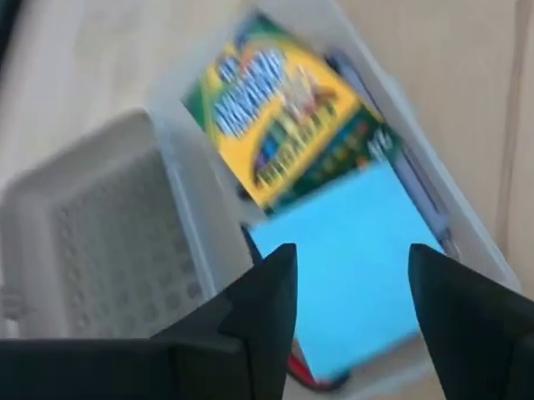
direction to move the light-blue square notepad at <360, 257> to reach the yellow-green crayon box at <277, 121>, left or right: left
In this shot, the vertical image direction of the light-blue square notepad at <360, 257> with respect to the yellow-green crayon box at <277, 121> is down.
